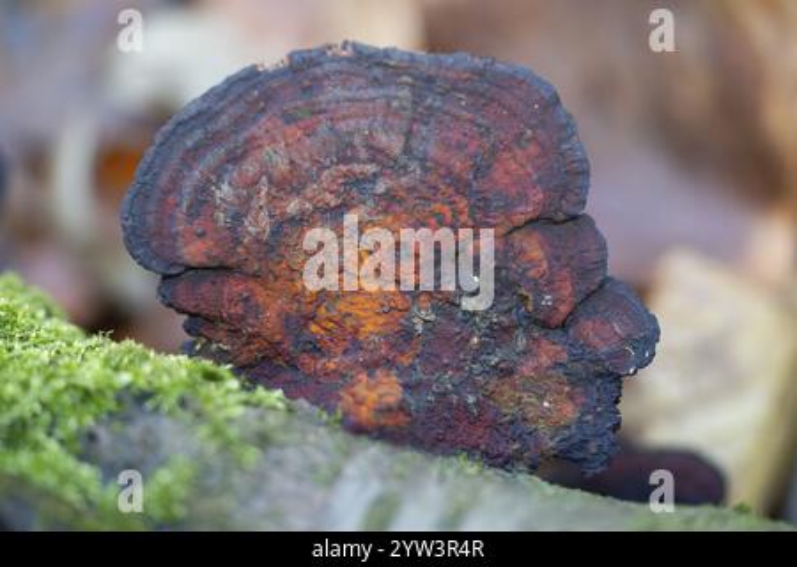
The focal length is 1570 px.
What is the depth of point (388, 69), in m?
0.204
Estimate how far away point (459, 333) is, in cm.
21.3
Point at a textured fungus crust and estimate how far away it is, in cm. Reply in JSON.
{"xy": [394, 183], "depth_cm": 20.7}
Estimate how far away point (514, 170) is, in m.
0.208
